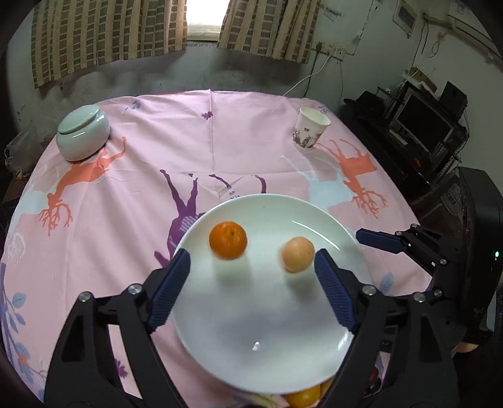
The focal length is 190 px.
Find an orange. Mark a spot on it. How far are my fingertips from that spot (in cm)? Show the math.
Where the fingertips would meet: at (251, 249), depth: about 13.1 cm
Orange: at (228, 240), depth: about 21.0 cm
Ahead = object depth - fingertip depth = 21.0 - 13.1 = 7.9 cm
Right of the fingertips: about -2.5 cm
Down from the fingertips: about 1.1 cm
Total distance = sqrt(ahead^2 + right^2 + down^2) = sqrt(7.9^2 + (-2.5)^2 + 1.1^2) = 8.4 cm
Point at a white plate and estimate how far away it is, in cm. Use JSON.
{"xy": [251, 345], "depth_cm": 16.9}
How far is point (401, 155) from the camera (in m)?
0.775
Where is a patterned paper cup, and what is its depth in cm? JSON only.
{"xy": [310, 132], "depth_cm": 37.7}
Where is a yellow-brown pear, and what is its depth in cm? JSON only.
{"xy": [298, 254], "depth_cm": 22.1}
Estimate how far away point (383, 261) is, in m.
0.266
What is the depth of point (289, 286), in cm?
22.2
